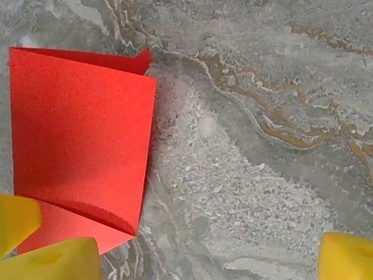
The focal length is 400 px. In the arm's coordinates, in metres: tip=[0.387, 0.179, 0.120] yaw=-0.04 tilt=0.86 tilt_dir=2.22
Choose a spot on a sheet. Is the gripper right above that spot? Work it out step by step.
Sheet: pixel (82, 140)
Going straight down, the gripper lands at: (346, 216)
Gap right in the image ~ -0.133 m
Gap up in the image ~ 0.040 m
Image right, in the arm's axes = (cos(yaw), sin(yaw)) = (cos(-0.04), sin(-0.04)) = (0.999, -0.040)
Image up, in the arm's axes = (-sin(yaw), cos(yaw)) = (0.040, 0.999)
Move = gap right * image right + gap up * image up = -0.133 * (0.999, -0.040) + 0.040 * (0.040, 0.999) = (-0.131, 0.045) m
Goal = tip + move = (0.387, 0.179) + (-0.131, 0.045) = (0.256, 0.224) m
Length of the move = sqrt((-0.131)**2 + 0.045**2) = 0.139 m
Lined up (within 0.02 m)? 0.139 >= 0.02, so no
